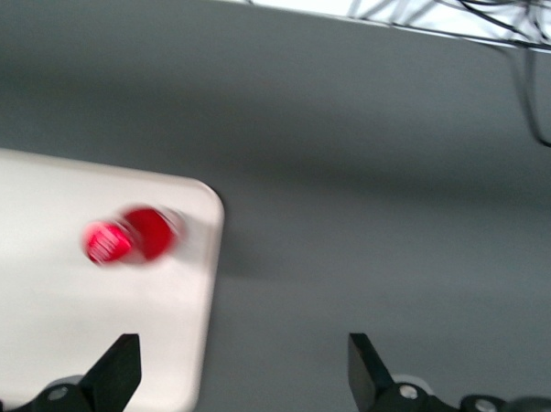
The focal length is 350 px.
Along the approach axis, how far is the bottle located at (135,236) ahead of the jaws, in centimeters?
8.6 centimeters
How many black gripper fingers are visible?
Two fingers
please estimate depth for the spot located at (38,311)
Use centimeters.
37.6 centimeters
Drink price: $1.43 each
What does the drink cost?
The drink costs $1.43.
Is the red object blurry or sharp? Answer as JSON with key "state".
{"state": "blurry"}
Tell me if the spot located at (38,311) is further right than the fingers. Return a boolean.
False
Work out how far left or right the bottle located at (135,236) is from the claw. Use centimeters.
7.6 centimeters to the left
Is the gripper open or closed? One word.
Open
